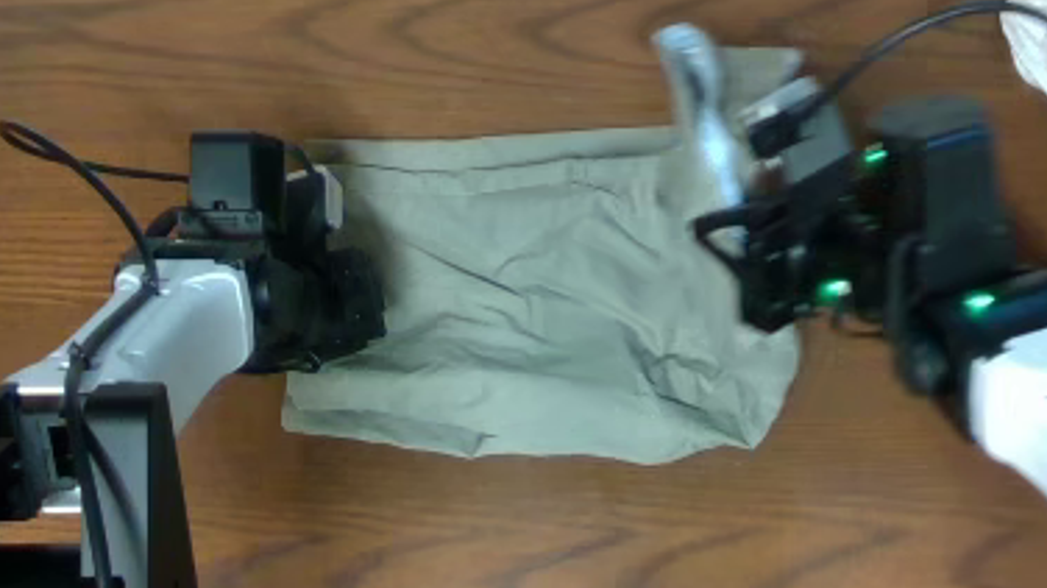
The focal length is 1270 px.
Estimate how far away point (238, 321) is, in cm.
66.4
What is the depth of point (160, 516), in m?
0.494
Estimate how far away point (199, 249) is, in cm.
69.8
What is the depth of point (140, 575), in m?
0.482
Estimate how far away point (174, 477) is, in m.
0.512
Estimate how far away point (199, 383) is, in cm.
61.6
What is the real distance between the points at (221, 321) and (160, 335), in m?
0.074
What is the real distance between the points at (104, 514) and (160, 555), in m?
0.027
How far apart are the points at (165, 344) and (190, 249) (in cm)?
14.0
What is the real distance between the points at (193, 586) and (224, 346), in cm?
15.7
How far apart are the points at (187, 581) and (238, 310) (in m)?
0.182
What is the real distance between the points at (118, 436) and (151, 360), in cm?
7.0
